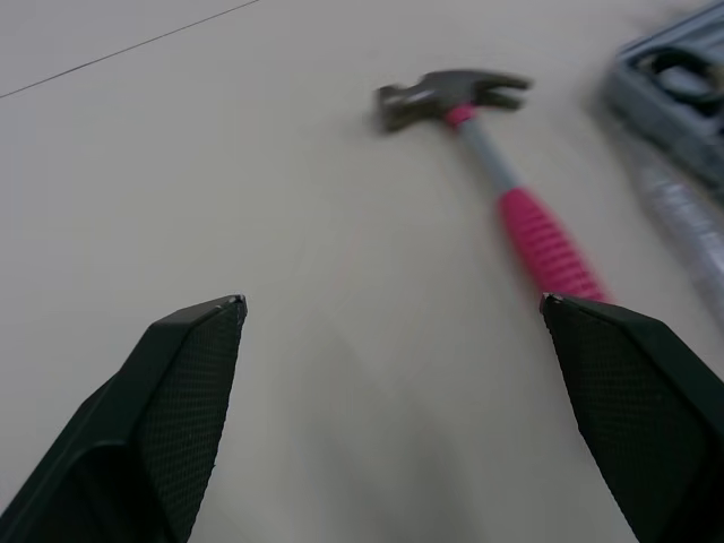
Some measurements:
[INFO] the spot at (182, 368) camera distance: 7 cm
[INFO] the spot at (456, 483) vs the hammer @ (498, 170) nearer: the spot at (456, 483)
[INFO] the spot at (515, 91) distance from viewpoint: 24 cm
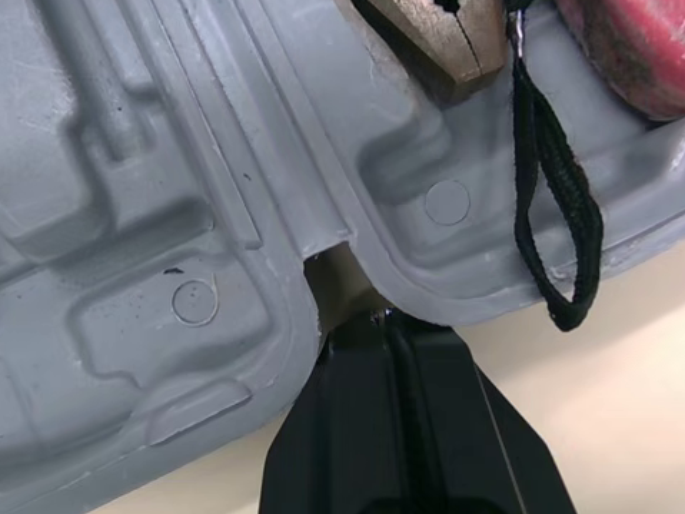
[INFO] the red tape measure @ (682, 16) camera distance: 8 cm
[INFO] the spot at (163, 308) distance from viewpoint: 9 cm
